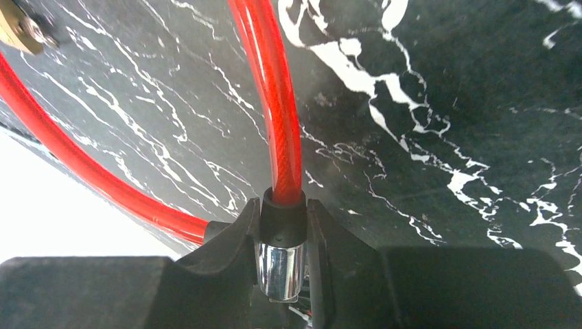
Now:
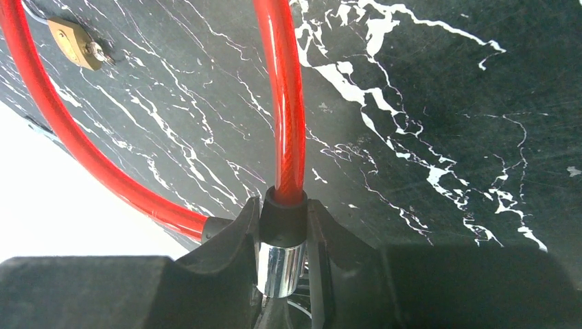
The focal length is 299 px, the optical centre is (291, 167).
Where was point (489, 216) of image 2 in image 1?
[521, 228]
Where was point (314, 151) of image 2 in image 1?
[308, 151]
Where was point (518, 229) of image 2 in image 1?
[556, 244]
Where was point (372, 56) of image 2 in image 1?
[389, 31]
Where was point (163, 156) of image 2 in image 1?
[132, 154]
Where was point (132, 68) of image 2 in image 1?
[82, 51]
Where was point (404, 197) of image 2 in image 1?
[417, 205]
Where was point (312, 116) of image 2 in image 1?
[306, 109]
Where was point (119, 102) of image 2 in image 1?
[74, 93]
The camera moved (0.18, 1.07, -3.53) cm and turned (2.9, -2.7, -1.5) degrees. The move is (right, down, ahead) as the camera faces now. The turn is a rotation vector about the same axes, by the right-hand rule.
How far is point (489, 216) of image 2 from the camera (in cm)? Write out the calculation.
In image 1: (521, 228)
Lens distortion: small
With the camera's turn undone = (521, 228) rotated by (-2.9, 2.7, 1.5) degrees = (545, 253)
Shift in x = 545 - 489 = 56 px
Pixels from centre = 545 - 291 = 254 px
Depth = (focal length × move right - pixels from centre × move ahead) / shift = (299 × 0.18 - 254 × (-3.53)) / 56 = (53.82 - (-896.62)) / 56 = 950.44 / 56 = 17.0 cm
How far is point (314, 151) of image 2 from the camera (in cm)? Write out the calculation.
In image 1: (308, 151)
Lens distortion: small
With the camera's turn undone = (308, 151) rotated by (-2.9, 2.7, 1.5) degrees = (322, 167)
Shift in y = 167 - 151 = 16 px
Pixels from centre = 167 - 167 = 0 px
Depth = (focal length × move down - pixels from centre × move ahead) / shift = (299 × 1.07 - 0 × (-3.53)) / 16 = (319.93 - 0) / 16 = 319.93 / 16 = 20.0 cm
